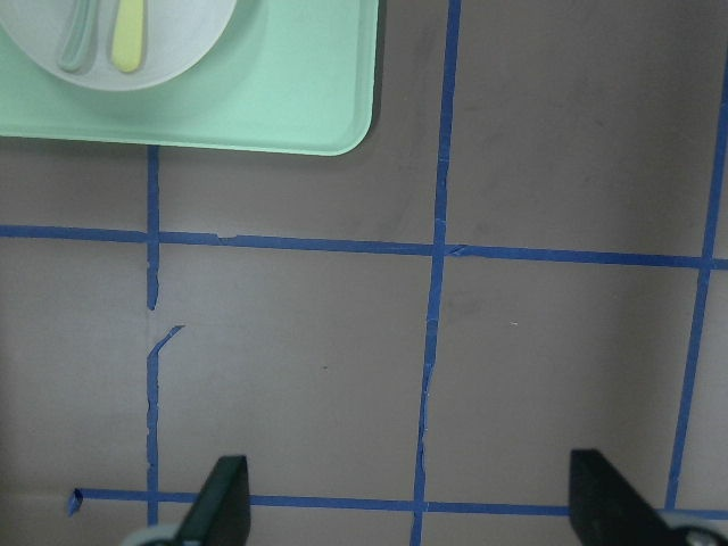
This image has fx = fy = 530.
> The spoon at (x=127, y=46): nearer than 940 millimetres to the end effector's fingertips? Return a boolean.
True
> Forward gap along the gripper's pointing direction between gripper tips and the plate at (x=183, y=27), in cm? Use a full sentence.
Counting only the direction the gripper points, the plate at (x=183, y=27) is ahead of the jaw tips by 28.5 centimetres.
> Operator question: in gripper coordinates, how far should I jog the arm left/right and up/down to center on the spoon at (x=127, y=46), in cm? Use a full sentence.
The alignment correction needed for the spoon at (x=127, y=46) in the gripper frame is 20.5 centimetres to the left and 21.2 centimetres up.
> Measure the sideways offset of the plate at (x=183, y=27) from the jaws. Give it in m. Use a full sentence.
Seen from the wrist camera, the plate at (x=183, y=27) is offset from the fingertips by 0.161 metres to the left.
